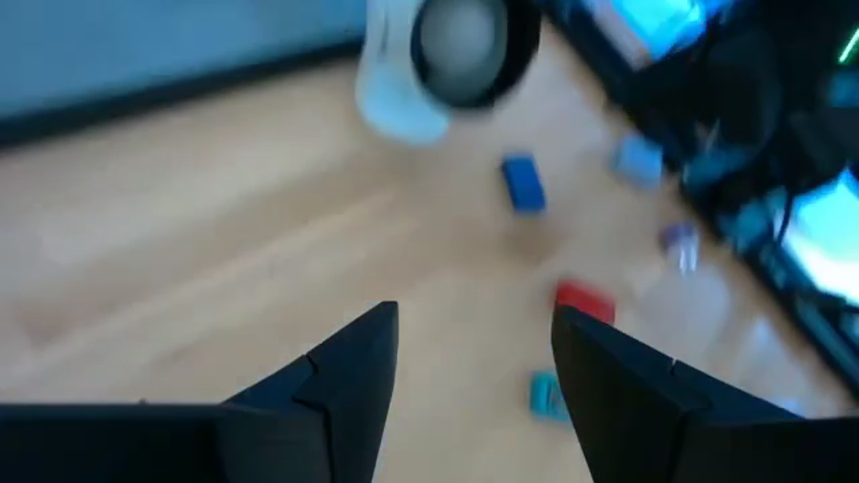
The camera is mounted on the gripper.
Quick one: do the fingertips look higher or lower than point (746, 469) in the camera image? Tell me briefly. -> In the camera image, the fingertips appear higher than point (746, 469).
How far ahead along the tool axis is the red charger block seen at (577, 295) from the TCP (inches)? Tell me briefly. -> Still 11.5 inches.
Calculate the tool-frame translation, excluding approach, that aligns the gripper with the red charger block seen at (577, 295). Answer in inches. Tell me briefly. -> Shift 5.2 inches to the right and 5.4 inches down.
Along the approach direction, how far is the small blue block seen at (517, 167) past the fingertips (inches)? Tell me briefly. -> 14.7 inches or so.
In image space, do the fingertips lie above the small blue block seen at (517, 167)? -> No.
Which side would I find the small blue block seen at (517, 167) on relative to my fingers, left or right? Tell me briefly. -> Right for the small blue block seen at (517, 167).
